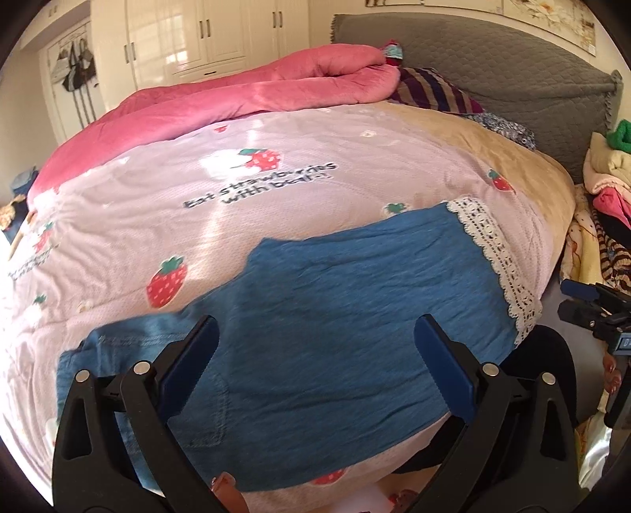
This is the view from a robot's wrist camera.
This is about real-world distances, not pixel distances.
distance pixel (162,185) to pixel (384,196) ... 40 cm
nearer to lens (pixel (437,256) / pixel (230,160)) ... pixel (437,256)
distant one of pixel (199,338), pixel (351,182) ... pixel (351,182)
